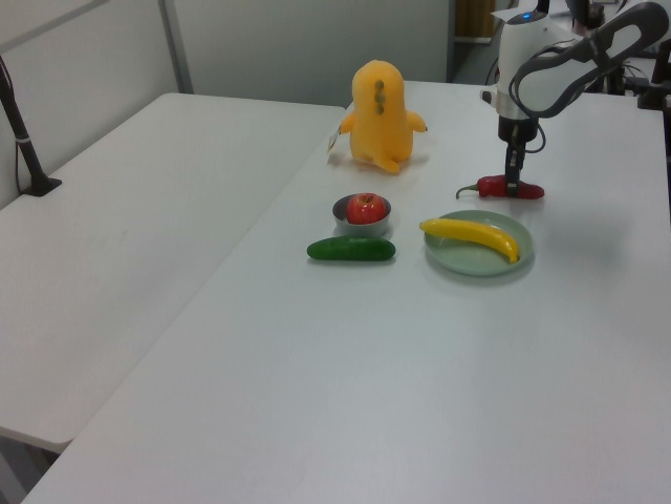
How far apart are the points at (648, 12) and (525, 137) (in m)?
0.346
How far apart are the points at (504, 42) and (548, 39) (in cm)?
7.5
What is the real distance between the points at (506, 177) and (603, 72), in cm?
32.0
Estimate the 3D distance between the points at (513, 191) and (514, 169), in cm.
7.9
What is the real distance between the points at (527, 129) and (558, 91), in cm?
19.2
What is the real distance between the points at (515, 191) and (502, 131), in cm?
14.0
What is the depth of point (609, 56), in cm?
96.4
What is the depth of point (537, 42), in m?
1.110
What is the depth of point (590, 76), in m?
0.993
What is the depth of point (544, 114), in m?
1.071
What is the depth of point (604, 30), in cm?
95.4
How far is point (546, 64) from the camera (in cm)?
102.6
